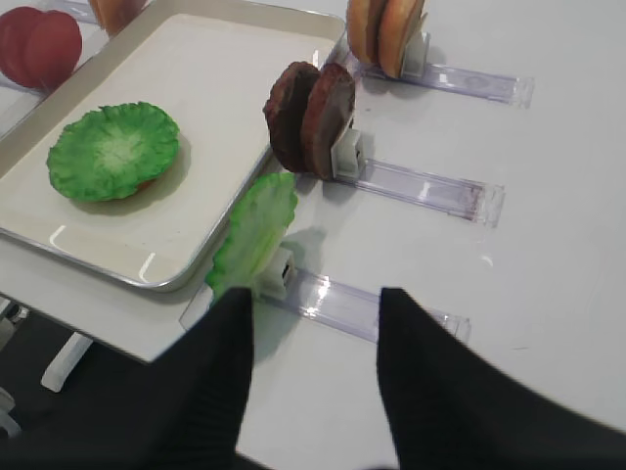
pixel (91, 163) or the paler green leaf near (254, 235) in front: paler green leaf near (254, 235)
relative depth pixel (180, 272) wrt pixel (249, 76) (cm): -17.3
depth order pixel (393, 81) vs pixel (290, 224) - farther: pixel (393, 81)
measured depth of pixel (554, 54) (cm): 49.6
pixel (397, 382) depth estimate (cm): 10.0
